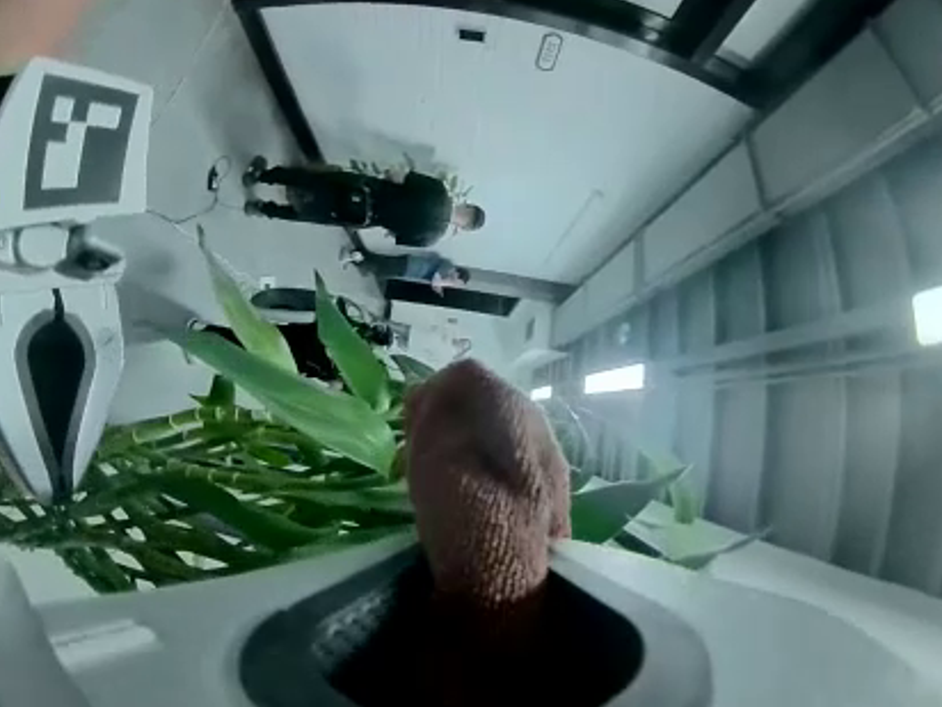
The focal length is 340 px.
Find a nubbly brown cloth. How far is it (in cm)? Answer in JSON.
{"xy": [481, 472], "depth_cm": 8.4}
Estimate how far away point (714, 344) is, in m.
2.28
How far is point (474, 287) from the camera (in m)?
4.85
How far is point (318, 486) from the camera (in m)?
0.24
